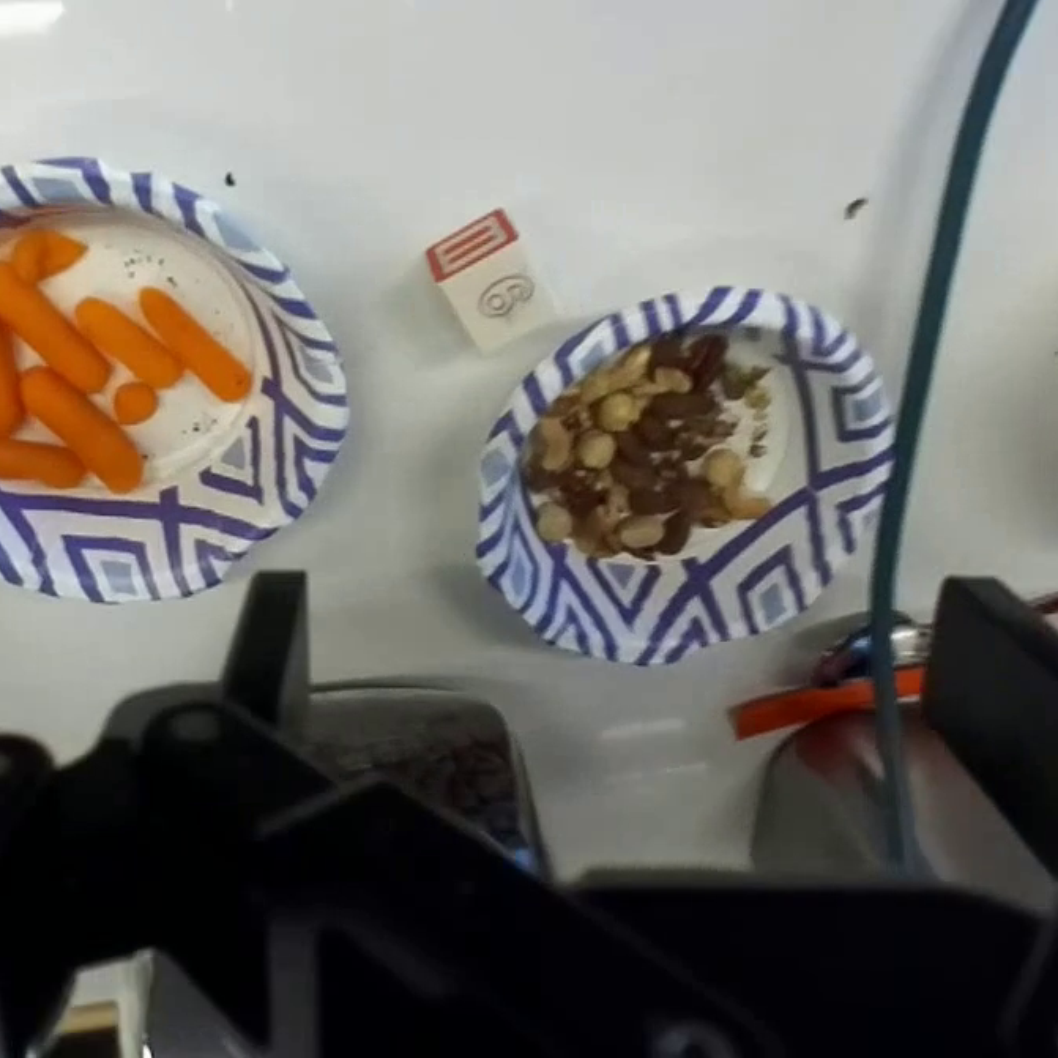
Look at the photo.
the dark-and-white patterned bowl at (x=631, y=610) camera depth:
44.0 cm
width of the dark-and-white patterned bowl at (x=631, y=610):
14.7 cm
